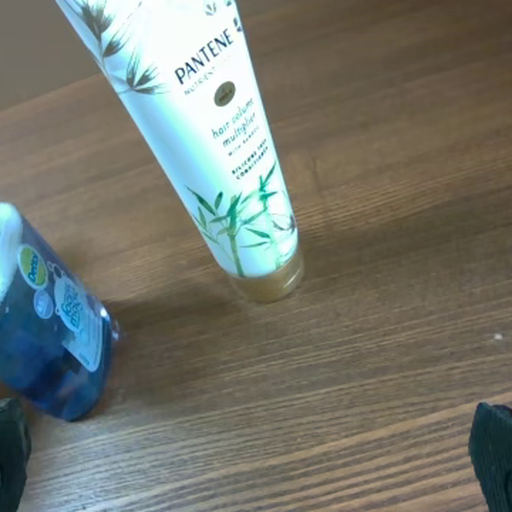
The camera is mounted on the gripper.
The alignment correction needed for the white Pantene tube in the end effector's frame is 3.2 centimetres left and 7.1 centimetres up.
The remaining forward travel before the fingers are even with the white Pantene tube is 9.5 centimetres.
